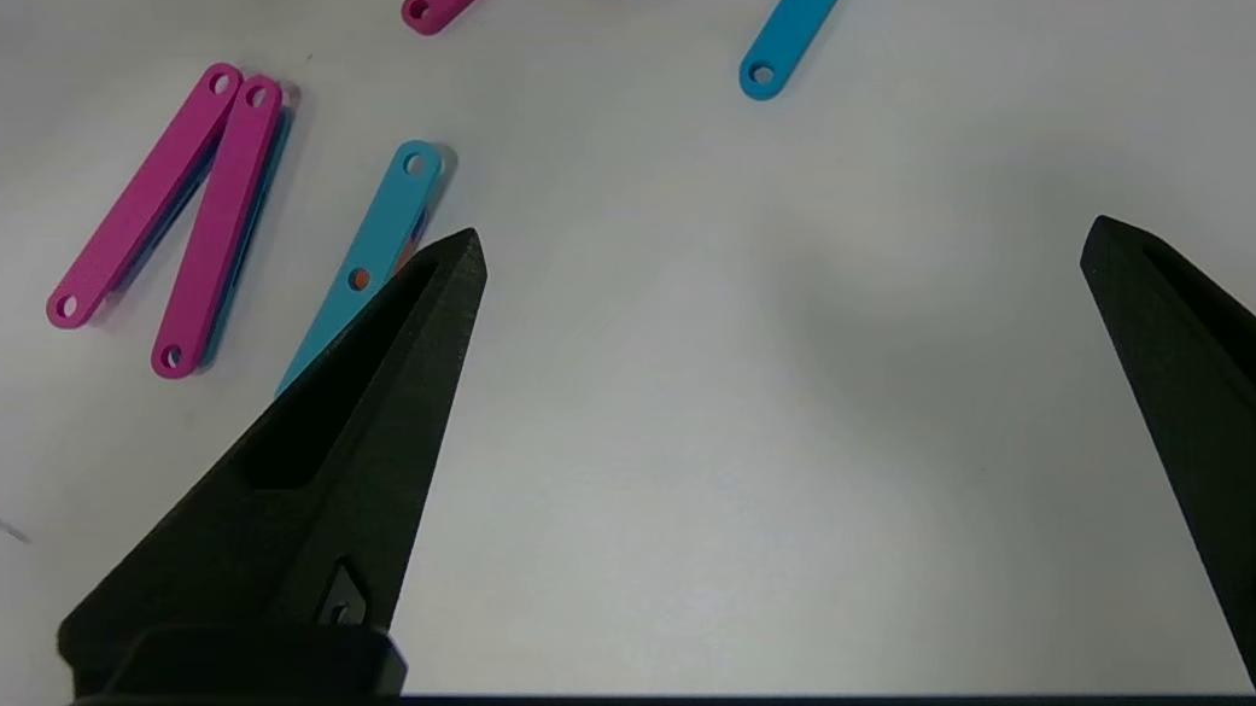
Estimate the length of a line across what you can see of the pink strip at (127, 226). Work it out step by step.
Actual size: about 12.8 cm
Edges: (59, 326), (235, 70)
Apparent size = sqrt((235 - 59)^2 + (326 - 70)^2) = 311 px
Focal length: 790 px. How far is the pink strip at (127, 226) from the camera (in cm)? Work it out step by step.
Distance = focal length * actual size / apparent size = 790 * 12.8 / 311 = 32.5 cm
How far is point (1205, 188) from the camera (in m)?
0.27
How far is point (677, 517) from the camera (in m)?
0.28
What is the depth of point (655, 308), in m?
0.29
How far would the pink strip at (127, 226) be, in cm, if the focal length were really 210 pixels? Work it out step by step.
Distance = focal length * actual size / apparent size = 210 * 12.8 / 311 = 8.6 cm
